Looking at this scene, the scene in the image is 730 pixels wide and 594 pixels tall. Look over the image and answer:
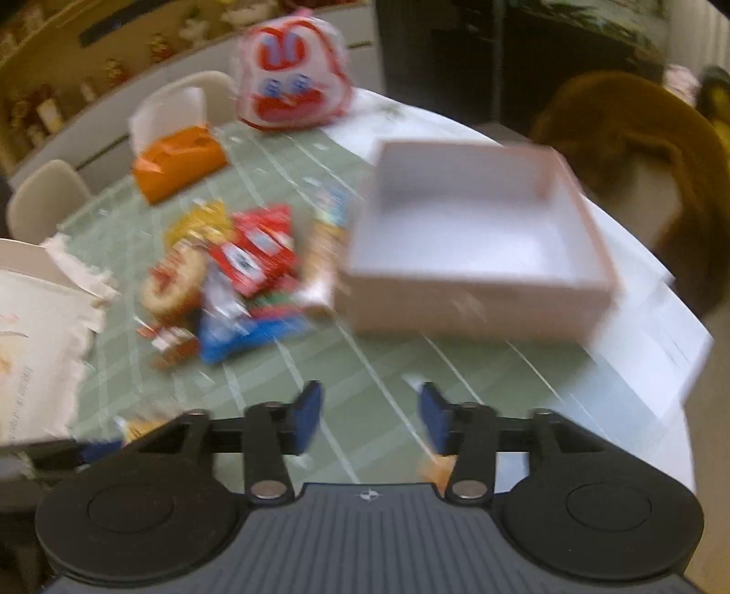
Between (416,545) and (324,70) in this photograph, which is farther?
(324,70)

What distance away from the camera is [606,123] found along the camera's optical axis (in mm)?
486

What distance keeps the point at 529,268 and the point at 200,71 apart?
1.334m

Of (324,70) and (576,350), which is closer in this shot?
(576,350)

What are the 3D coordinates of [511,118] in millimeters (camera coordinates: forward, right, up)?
(1998, 1010, 1362)

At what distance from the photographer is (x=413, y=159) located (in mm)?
346

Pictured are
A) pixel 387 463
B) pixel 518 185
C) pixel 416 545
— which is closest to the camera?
pixel 416 545

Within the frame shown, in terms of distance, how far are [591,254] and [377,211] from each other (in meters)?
0.209

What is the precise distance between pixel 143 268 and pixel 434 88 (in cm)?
253.7

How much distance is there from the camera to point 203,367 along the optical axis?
27.1 centimetres

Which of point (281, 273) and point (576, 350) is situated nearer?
point (576, 350)

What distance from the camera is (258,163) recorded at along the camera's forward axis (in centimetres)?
48.0

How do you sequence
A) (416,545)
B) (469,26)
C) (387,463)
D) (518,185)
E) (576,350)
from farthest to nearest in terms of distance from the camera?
1. (469,26)
2. (518,185)
3. (576,350)
4. (387,463)
5. (416,545)

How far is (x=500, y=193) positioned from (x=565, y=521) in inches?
14.88

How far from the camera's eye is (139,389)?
26.3cm

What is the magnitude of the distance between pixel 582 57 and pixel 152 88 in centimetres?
208.1

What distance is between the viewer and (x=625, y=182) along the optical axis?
49.9cm

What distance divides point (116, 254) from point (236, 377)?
13.25 inches

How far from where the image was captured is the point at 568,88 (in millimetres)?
517

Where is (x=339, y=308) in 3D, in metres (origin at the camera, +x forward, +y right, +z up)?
(0.279, -0.024, 0.001)

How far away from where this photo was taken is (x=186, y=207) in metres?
0.438

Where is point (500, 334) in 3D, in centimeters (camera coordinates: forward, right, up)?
(25.2, 10.2, -1.9)

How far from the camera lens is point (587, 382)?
0.724ft
